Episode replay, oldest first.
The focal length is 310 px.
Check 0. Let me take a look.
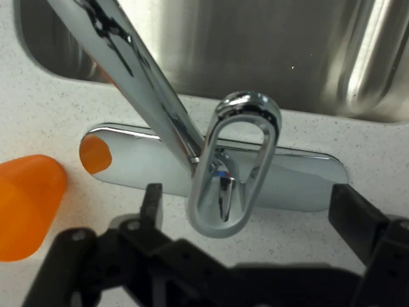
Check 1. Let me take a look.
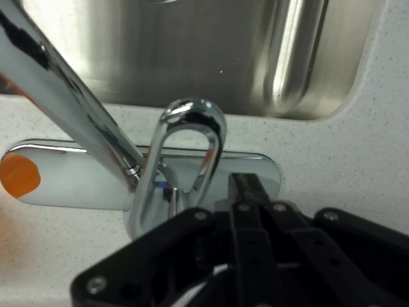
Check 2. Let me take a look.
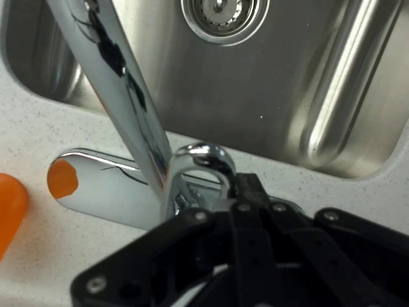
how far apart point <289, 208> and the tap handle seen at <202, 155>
5.1 cm
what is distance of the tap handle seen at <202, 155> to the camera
15.9 cm
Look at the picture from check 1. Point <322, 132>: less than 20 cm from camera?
no
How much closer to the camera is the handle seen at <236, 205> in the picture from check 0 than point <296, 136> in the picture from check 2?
24.6 cm
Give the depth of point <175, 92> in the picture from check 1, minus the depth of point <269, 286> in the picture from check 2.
33.6 cm
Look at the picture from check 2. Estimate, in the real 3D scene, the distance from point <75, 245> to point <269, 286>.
27.1 cm
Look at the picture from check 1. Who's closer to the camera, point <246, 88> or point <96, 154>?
point <96, 154>
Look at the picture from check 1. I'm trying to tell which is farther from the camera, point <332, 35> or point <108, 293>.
point <332, 35>
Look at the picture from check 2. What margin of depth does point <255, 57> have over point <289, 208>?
29.9 cm
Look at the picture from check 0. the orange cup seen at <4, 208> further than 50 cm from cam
no
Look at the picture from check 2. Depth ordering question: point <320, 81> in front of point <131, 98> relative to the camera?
no
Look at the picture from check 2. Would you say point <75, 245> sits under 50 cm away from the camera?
yes
